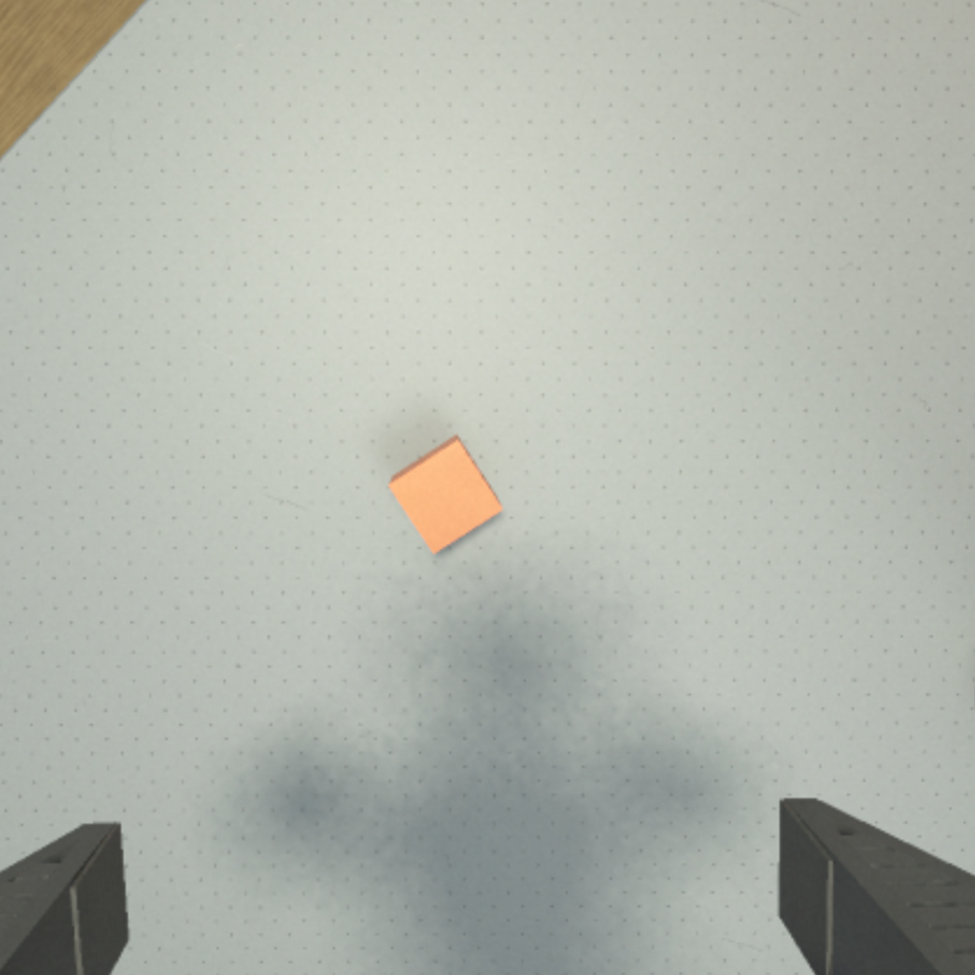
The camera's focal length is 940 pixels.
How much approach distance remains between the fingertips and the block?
27.0 centimetres.

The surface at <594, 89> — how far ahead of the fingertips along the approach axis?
30.5 centimetres.

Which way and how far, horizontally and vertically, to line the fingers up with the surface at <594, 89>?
6.7 centimetres to the right; 19.0 centimetres up.

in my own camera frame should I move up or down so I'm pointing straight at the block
Up.

